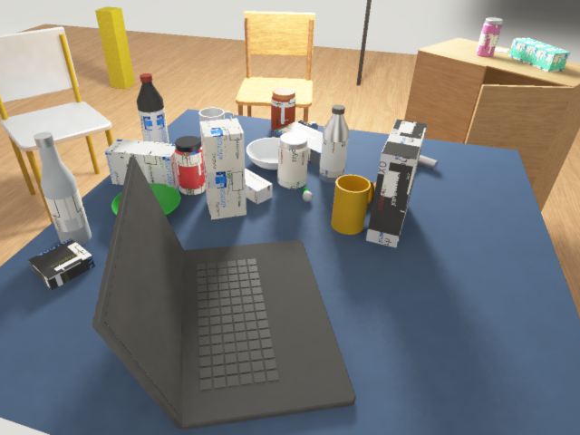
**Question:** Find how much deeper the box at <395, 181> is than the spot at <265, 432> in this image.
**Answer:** The box at <395, 181> sits 24.0 centimetres further back.

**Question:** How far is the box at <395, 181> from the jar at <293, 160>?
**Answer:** roughly 28.0 centimetres

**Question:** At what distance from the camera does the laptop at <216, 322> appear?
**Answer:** About 69.4 centimetres from the camera.

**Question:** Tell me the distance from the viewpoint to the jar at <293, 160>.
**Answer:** The depth is 100.3 centimetres.

